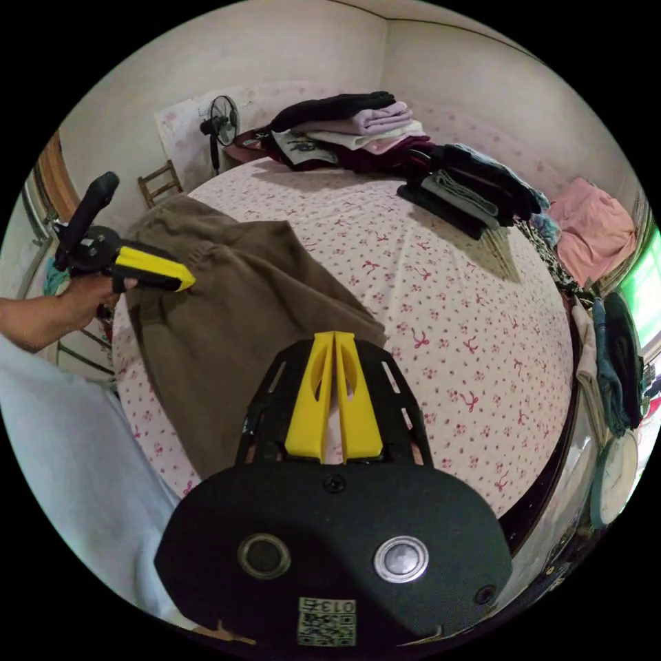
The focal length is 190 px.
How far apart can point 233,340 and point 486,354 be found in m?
0.357

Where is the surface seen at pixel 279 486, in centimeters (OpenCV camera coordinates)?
(-1.4, 4.2, 4.3)

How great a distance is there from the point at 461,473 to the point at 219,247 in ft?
1.547

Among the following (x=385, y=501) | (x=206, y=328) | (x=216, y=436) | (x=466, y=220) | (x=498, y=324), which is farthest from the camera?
(x=466, y=220)

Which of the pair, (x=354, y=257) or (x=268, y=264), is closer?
(x=268, y=264)

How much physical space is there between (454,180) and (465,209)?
0.077 meters

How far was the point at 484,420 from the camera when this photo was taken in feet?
0.652

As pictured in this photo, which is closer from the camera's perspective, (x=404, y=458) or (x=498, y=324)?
(x=404, y=458)

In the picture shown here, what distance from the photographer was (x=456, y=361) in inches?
9.24

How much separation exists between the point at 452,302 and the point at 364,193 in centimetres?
36.4

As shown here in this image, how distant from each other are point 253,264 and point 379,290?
186 millimetres

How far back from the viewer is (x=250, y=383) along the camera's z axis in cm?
19.7

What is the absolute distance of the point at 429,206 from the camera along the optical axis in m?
0.396

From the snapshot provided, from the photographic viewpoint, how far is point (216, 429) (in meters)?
0.176

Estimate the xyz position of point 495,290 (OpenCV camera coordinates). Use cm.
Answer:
(33.4, -9.3, 30.3)

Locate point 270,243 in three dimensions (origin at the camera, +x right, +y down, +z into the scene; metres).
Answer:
(-0.096, -0.145, 0.275)

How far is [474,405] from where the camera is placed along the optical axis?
0.208m

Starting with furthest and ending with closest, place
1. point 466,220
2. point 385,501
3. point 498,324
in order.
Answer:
point 466,220 → point 498,324 → point 385,501

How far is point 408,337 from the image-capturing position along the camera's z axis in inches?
9.72

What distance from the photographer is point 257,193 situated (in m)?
0.412

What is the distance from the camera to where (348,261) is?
0.989ft

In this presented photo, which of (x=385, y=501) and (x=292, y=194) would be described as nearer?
(x=385, y=501)

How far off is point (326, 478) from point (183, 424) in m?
0.223
